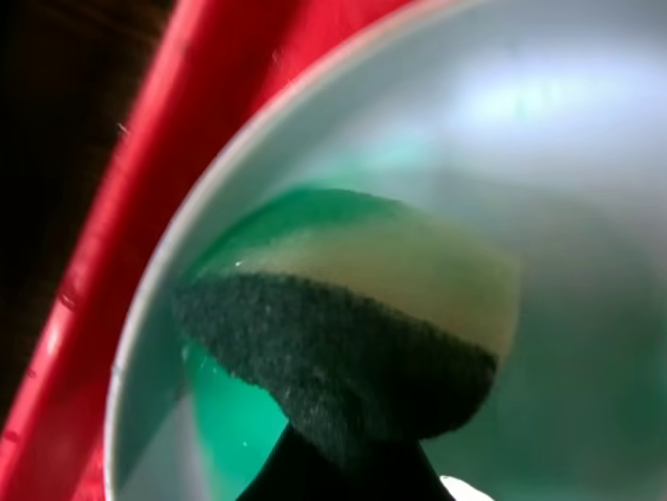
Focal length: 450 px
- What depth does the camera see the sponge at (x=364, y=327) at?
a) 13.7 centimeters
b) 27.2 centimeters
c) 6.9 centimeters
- c
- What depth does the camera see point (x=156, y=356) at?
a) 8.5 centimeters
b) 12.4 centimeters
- a
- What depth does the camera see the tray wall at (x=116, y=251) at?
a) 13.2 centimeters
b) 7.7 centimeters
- b
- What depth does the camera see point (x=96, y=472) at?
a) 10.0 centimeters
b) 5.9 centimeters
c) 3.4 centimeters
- a
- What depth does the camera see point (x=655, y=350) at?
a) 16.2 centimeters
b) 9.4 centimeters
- b
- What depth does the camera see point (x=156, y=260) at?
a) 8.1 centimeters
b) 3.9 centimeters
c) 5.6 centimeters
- a
